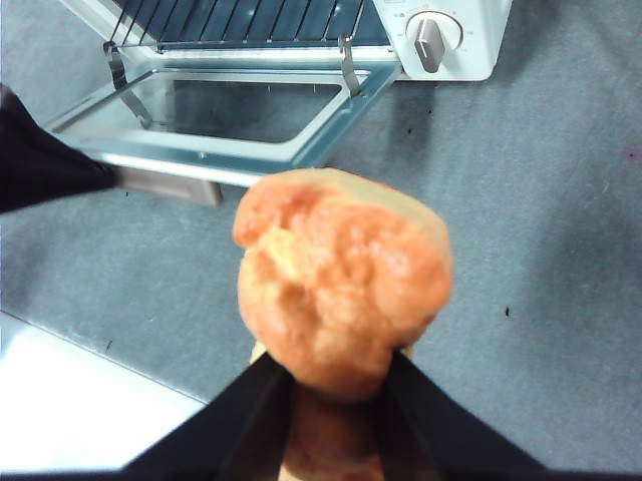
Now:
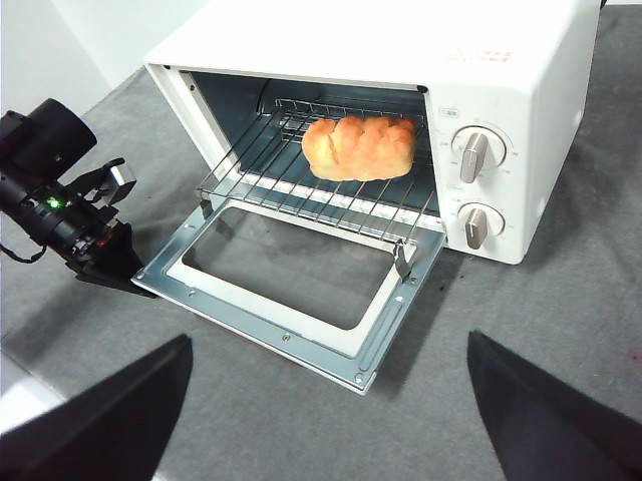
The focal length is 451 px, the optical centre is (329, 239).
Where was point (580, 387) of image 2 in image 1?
[571, 202]
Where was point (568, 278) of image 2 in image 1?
[549, 81]
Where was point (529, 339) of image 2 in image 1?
[511, 163]
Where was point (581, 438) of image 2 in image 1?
on the gripper
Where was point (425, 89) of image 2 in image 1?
out of view
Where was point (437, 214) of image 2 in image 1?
[387, 42]
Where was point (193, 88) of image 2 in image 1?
out of view
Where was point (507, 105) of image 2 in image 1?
out of view
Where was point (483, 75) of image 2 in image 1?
out of view
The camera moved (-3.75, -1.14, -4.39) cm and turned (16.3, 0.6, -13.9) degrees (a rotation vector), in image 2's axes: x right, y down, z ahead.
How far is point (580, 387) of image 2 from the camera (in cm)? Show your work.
Same point in image 1: (571, 202)
Lens distortion: small
Without the rotation = (571, 202) rotated by (-16.3, -0.6, 13.9) degrees = (560, 392)
Shift in x = 560 - 580 = -20 px
Pixels from centre = 560 - 329 = 231 px
Depth = (focal length * move right - pixels from centre * move ahead) / shift = (451 * (-3.75) - 231 * (-4.39)) / (-20) = (-1691.25 - (-1014.09)) / (-20) = -677.16 / (-20) = 33.9 cm
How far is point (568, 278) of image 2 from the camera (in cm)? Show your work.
Same point in image 1: (549, 81)
Lens distortion: small
Without the rotation = (549, 81) rotated by (-16.3, -0.6, 13.9) degrees = (550, 268)
Shift in x = 550 - 568 = -18 px
Pixels from centre = 550 - 329 = 221 px
Depth = (focal length * move right - pixels from centre * move ahead) / shift = (451 * (-3.75) - 221 * (-4.39)) / (-18) = (-1691.25 - (-970.19)) / (-18) = -721.06 / (-18) = 40.1 cm
